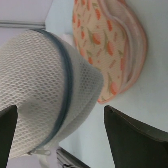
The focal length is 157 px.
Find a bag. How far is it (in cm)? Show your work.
Pixel: (28, 82)
Edges: (24, 154), (47, 32)
Apparent span = sqrt((47 - 24)^2 + (154 - 32)^2) = 124 px
True span ≈ 13.0 cm
Distance from the camera = focal length * true span / apparent span = 157 * 13.0 / 124 = 16.5 cm
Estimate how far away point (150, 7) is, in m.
0.248
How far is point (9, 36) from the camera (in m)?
0.861
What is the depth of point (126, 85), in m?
0.292
